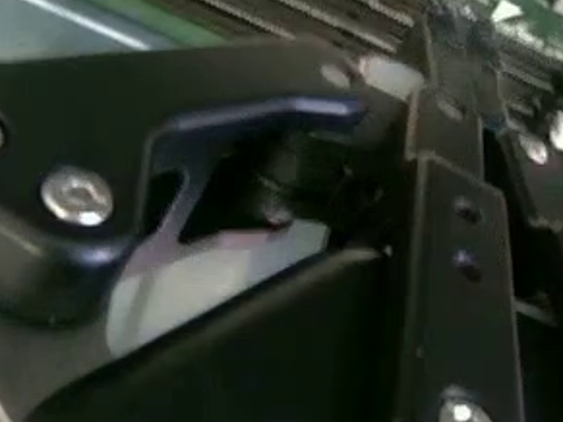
**Is it more than 50 cm from the camera to the surface at column 353, row 24? Write 1 for yes and 0 for no.**
0

**The surface at column 385, row 8 or the surface at column 8, row 142: which one is farther away from the camera? Reply in plain English.**
The surface at column 385, row 8 is further.

**From this vantage point, how far off is the surface at column 37, row 289? Reply in plain English.**
Maybe 7.3 cm.

**Which one is closer up, the surface at column 14, row 405 or the surface at column 380, row 233? Reply in plain English.**
The surface at column 14, row 405 is nearer.

**Give me the direct distance from the surface at column 37, row 289 to the surface at column 14, row 405. Reply in plain English.**
roughly 1.0 cm

**Please compute the straight-line distance between the surface at column 24, row 84 and the surface at column 8, row 142. Reply in plain English.**
Around 1.0 cm.

**Looking at this photo, what's the depth of the surface at column 24, row 84? Reply in plain English.**
It's about 8.5 cm away.

